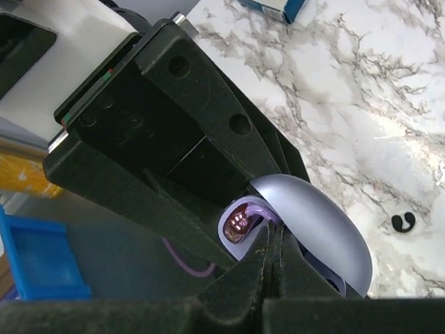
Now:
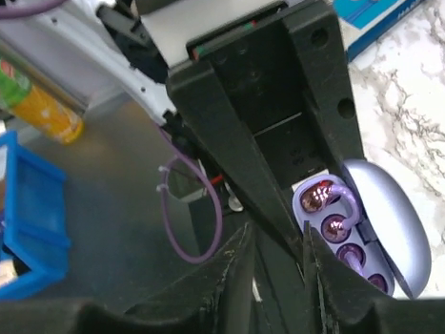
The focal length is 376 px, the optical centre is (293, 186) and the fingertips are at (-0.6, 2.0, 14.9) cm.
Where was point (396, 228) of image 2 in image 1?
[322, 235]
